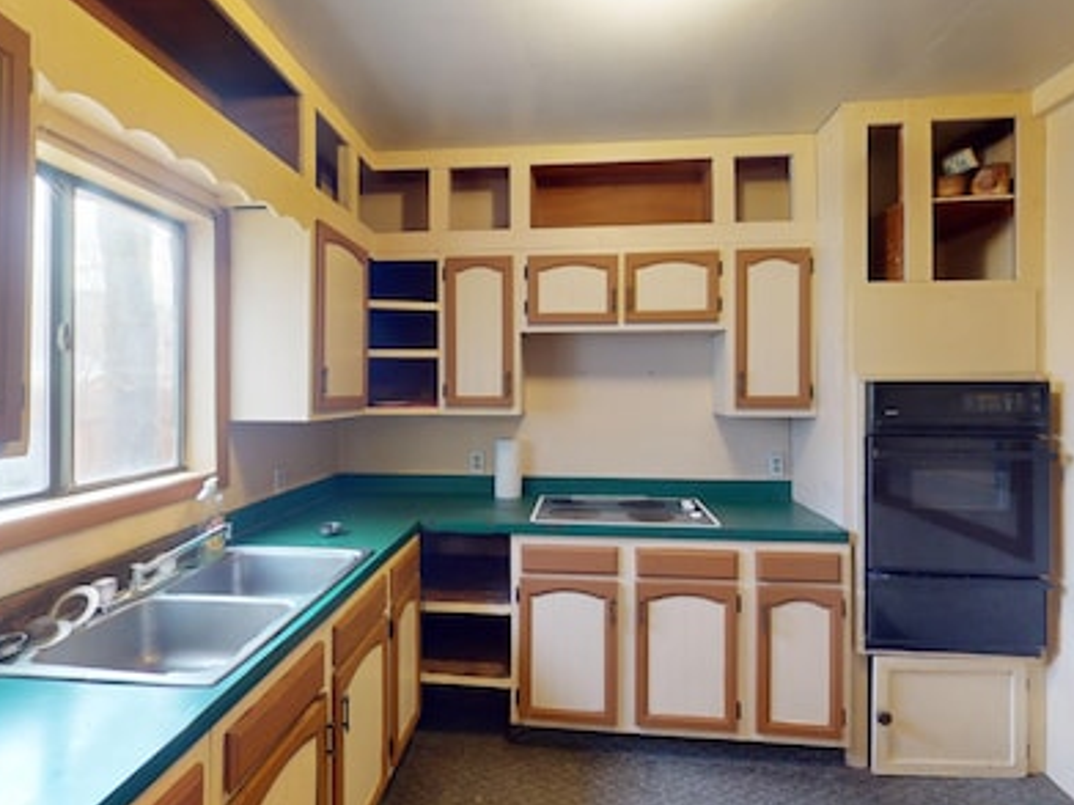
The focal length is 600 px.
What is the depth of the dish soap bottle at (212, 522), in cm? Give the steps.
Endpoints: (210, 475), (216, 557)
Actual size ≈ 25.7 cm
Size in pixels = √((216 − 210)² + (557 − 475)²) = 82 px
Distance = focal length × actual size ÷ size in pixels = 600 × 25.7 ÷ 82 = 188.0 cm
